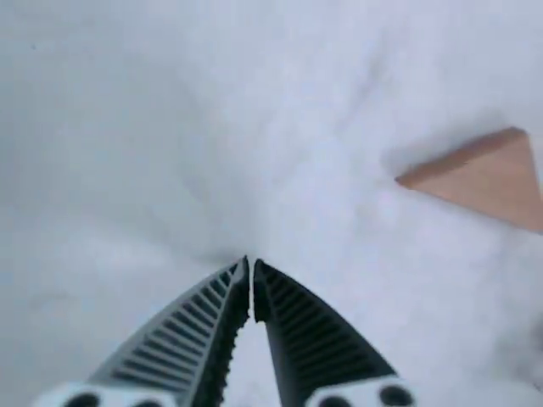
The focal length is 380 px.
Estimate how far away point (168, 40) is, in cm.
10.0
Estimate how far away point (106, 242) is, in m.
0.124
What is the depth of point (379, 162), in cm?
11.2
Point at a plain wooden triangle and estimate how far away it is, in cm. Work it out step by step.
Position in the image: (492, 178)
Edges: (468, 208), (494, 132)
Apparent span = sqrt((494 - 468)**2 + (208 - 132)**2) = 80 px
Physical span ~ 2.2 cm
Distance = focal length * physical span / apparent span = 380 * 2.2 / 80 = 10.5 cm
